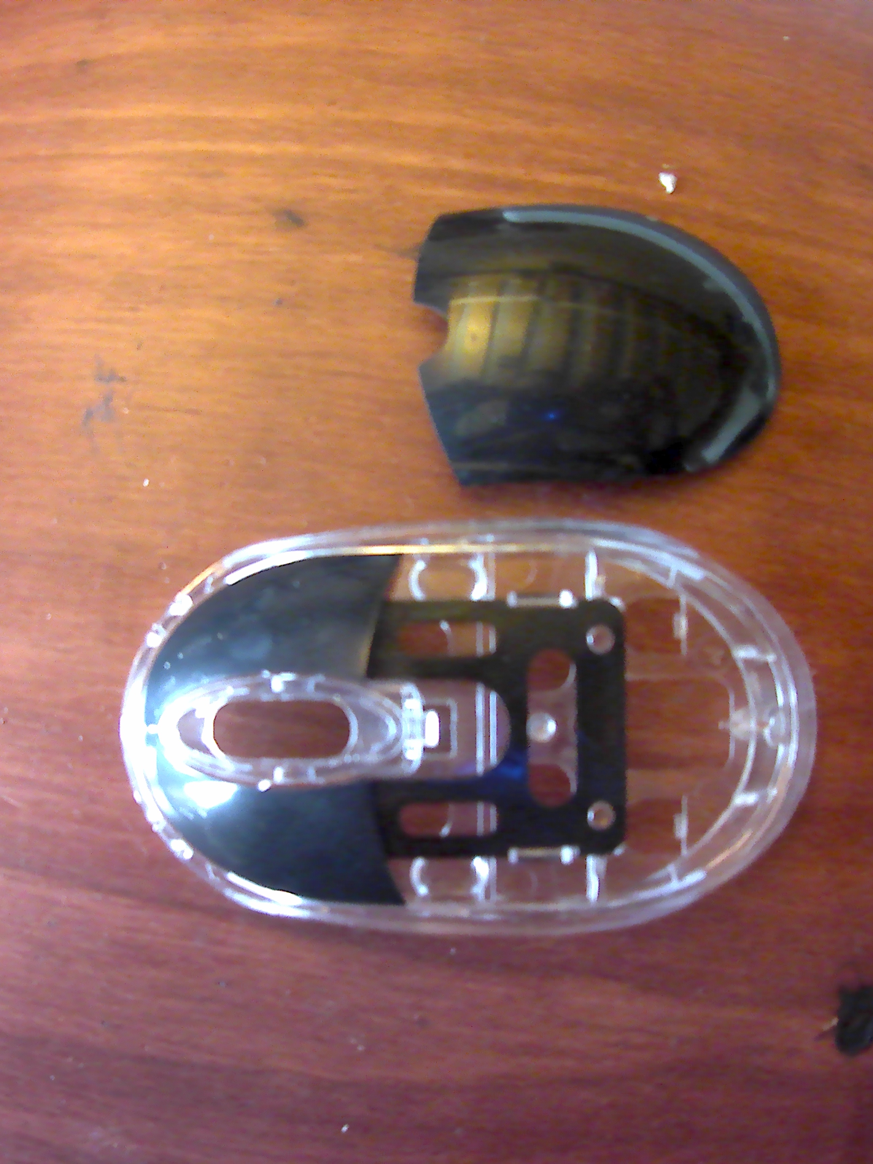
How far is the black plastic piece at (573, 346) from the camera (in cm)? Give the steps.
Endpoints: (419, 368), (779, 366)
Actual size: about 6.4 cm
Apparent size = sqrt((779 - 419)^2 + (368 - 366)^2) = 360 px
Focal length: about 810 px
Distance = focal length * actual size / apparent size = 810 * 6.4 / 360 = 14.4 cm
